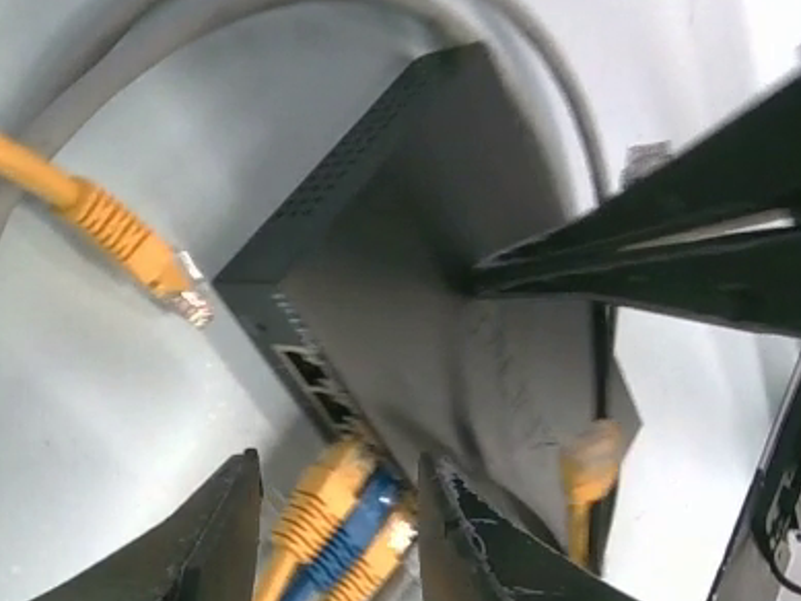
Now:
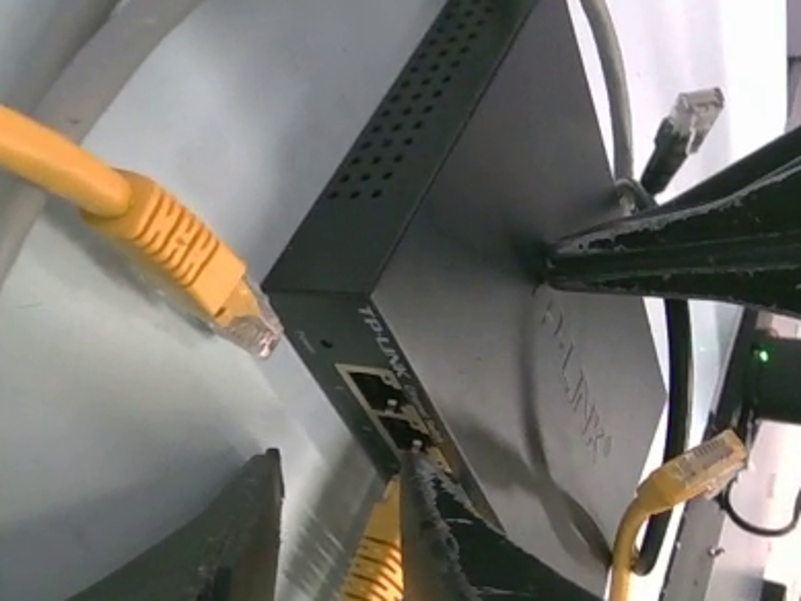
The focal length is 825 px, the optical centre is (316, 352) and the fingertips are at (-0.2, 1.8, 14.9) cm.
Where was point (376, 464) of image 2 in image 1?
[321, 435]
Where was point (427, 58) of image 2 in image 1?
[375, 112]
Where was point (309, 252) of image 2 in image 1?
[251, 254]
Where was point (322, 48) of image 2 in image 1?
[285, 101]
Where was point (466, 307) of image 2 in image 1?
[385, 307]
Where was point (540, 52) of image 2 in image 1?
[468, 107]
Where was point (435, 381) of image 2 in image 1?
[350, 362]
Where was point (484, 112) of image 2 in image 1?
[406, 152]
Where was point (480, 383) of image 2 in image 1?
[401, 372]
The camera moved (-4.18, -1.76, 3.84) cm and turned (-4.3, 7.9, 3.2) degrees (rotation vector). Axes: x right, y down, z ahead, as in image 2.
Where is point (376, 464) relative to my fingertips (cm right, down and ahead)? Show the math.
In image 1: (321, 435)
Lens distortion: small
Without the rotation = (321, 435) rotated by (4.3, -7.9, -3.2) degrees = (210, 376)
Shift in x = 210 − 376 = -166 px
Pixels from centre = 210 − 316 = -106 px
Depth = (focal length × move right − pixels from centre × move ahead) / shift = (825 × (-4.18) − (-106) × 3.84) / (-166) = (-3448.5 − (-407.04)) / (-166) = -3041.46 / (-166) = 18.3 cm
Right of the camera = (x − centre x) × depth / focal length = (376 − 316) × 18.3 / 825 = 1.3 cm
Down from the camera = (y − centre y) × depth / focal length = (464 − 352) × 18.3 / 825 = 2.5 cm
From the fingertips = (right, down, depth) − fingertips = (1.3, 2.5, 18.3) − (-0.2, 1.8, 14.9) = (1.5, 0.7, 3.4) cm
Would the fingertips close on that exact spot? no
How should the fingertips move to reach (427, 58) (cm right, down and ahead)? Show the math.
In image 1: (375, 112)
Lens distortion: small
Without the rotation = (375, 112) rotated by (4.3, -7.9, -3.2) degrees = (245, 43)
Shift in x = 245 − 427 = -182 px
Pixels from centre = 245 − 316 = -71 px
Depth = (focal length × move right − pixels from centre × move ahead) / shift = (825 × (-4.18) − (-71) × 3.84) / (-182) = (-3448.5 − (-272.64)) / (-182) = -3175.86 / (-182) = 17.4 cm
Right of the camera = (x − centre x) × depth / focal length = (427 − 316) × 17.4 / 825 = 2.3 cm
Down from the camera = (y − centre y) × depth / focal length = (58 − 352) × 17.4 / 825 = -6.2 cm
From the fingertips = (right, down, depth) − fingertips = (2.3, -6.2, 17.4) − (-0.2, 1.8, 14.9) = (2.5, -8.0, 2.5) cm
Would the fingertips close on that exact spot? no
